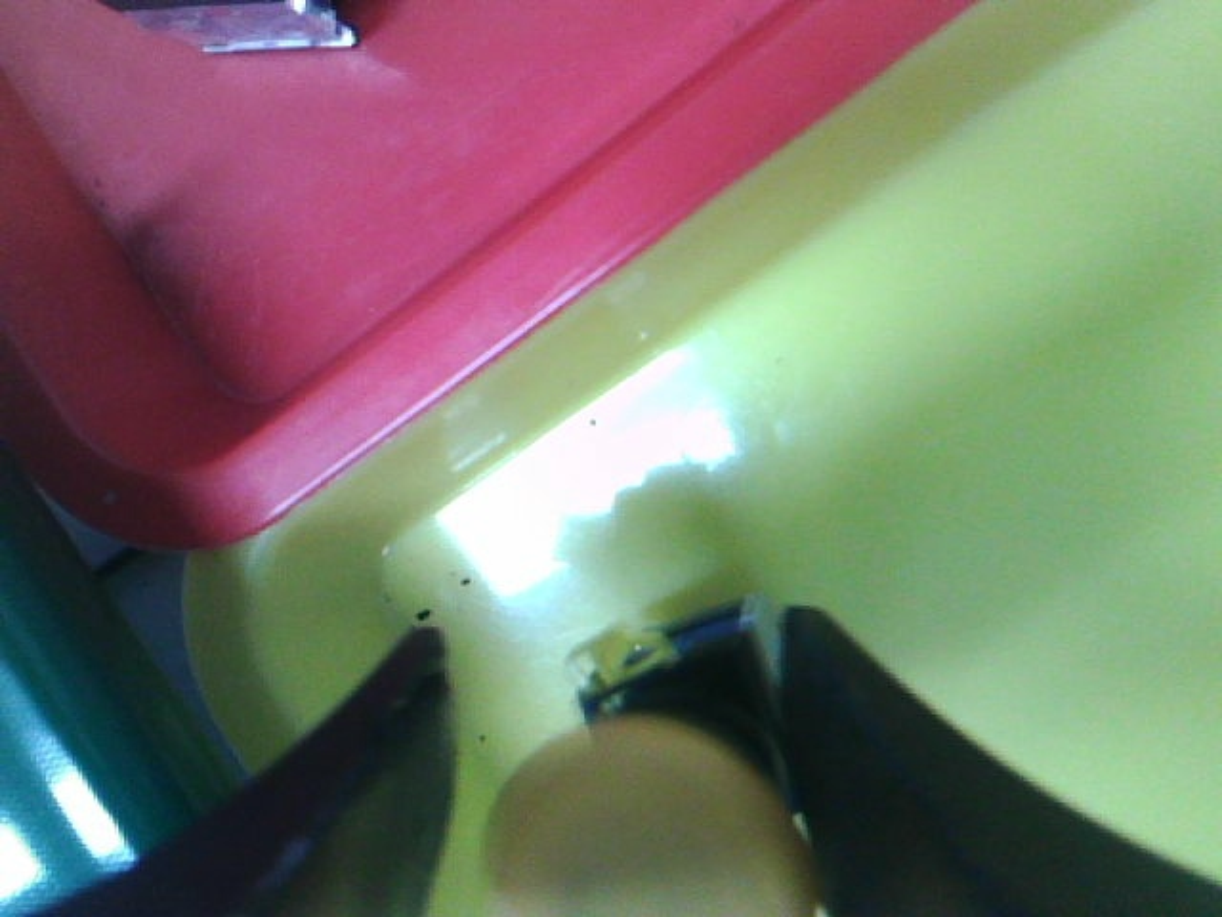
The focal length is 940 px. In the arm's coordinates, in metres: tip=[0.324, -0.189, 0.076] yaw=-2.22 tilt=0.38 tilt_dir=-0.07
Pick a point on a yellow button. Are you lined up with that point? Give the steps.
Yellow button: at (652, 822)
Going straight down, the gripper lands at: (629, 694)
Gap right in the picture ≈ 0.006 m
Gap up in the picture ≈ -0.008 m
Picture right, in the arm's axes = (cos(yaw), sin(yaw)) = (cos(-2.22), sin(-2.22)) = (-0.605, -0.797)
Picture up, in the arm's axes = (-sin(yaw), cos(yaw)) = (0.797, -0.605)
Move = gap right * picture right + gap up * picture up = 0.006 * (-0.605, -0.797) + (-0.008) * (0.797, -0.605) = (-0.010, 0.000) m
Target = tip + move = (0.324, -0.189) + (-0.010, 0.000) = (0.314, -0.189) m
Distance to move = sqrt((-0.010)^2 + 0.000^2) = 0.010 m
Lined up (within 0.02 m)? 0.010 < 0.02, so yes
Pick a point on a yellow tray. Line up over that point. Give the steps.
Yellow tray: at (953, 344)
Going straight down, the gripper lands at: (629, 694)
Gap right in the picture ≈ 0.046 m
Gap up in the picture ≈ 0.045 m
Picture right, in the arm's axes = (cos(yaw), sin(yaw)) = (cos(-2.22), sin(-2.22)) = (-0.605, -0.797)
Picture up, in the arm's axes = (-sin(yaw), cos(yaw)) = (0.797, -0.605)
Move = gap right * picture right + gap up * picture up = 0.046 * (-0.605, -0.797) + 0.045 * (0.797, -0.605) = (0.008, -0.064) m
Target = tip + move = (0.324, -0.189) + (0.008, -0.064) = (0.332, -0.253) m
Distance to move = sqrt(0.008^2 + (-0.064)^2) = 0.064 m
Lined up before the move (within 0.02 m)? 0.064 >= 0.02, so no
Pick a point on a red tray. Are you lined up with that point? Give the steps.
Red tray: at (421, 191)
Going straight down, the gripper lands at: (629, 694)
Gap right in the picture ≈ -0.051 m
Gap up in the picture ≈ 0.077 m
Picture right, in the arm's axes = (cos(yaw), sin(yaw)) = (cos(-2.22), sin(-2.22)) = (-0.605, -0.797)
Picture up, in the arm's axes = (-sin(yaw), cos(yaw)) = (0.797, -0.605)
Move = gap right * picture right + gap up * picture up = -0.051 * (-0.605, -0.797) + 0.077 * (0.797, -0.605) = (0.092, -0.006) m
Target = tip + move = (0.324, -0.189) + (0.092, -0.006) = (0.416, -0.195) m
Distance to move = sqrt(0.092^2 + (-0.006)^2) = 0.092 m
Lined up (within 0.02 m)? 0.092 >= 0.02, so no
